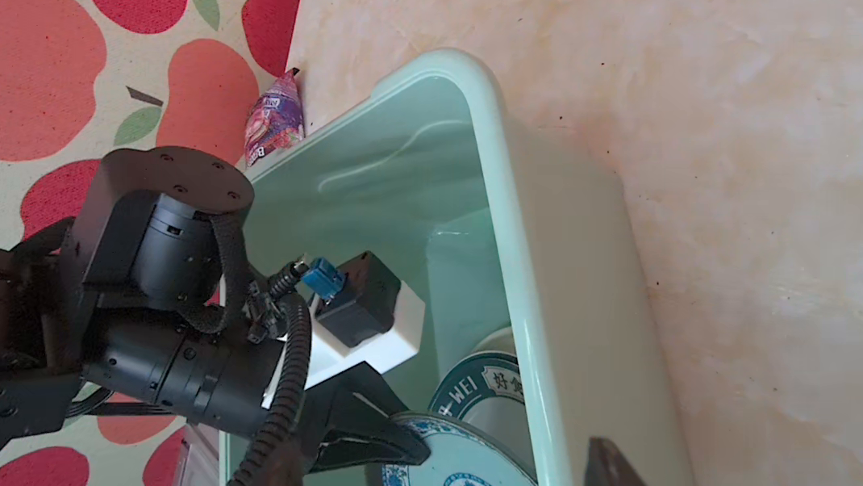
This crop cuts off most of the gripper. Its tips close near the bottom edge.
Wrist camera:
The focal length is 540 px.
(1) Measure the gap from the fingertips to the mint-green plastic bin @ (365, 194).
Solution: 33.3 centimeters
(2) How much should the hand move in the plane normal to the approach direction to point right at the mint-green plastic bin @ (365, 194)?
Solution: left by 5.8 centimeters; down by 11.8 centimeters
